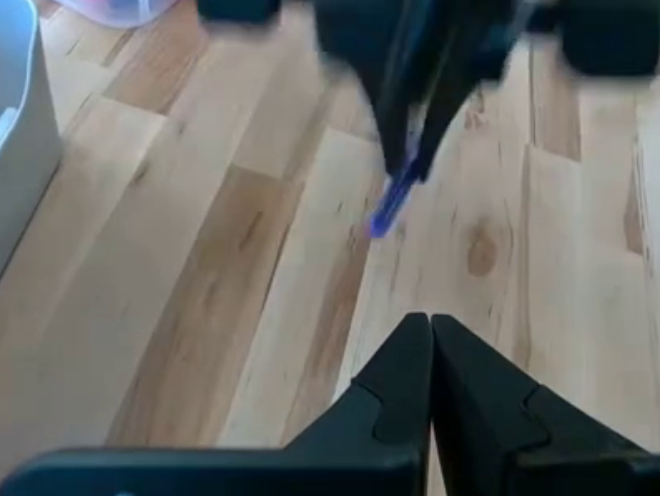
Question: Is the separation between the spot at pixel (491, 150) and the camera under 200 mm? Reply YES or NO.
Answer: NO.

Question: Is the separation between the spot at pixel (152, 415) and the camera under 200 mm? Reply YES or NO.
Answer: NO.

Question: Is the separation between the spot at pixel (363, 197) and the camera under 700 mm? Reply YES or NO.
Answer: YES.

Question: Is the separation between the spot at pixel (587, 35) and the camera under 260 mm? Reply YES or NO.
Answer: YES.

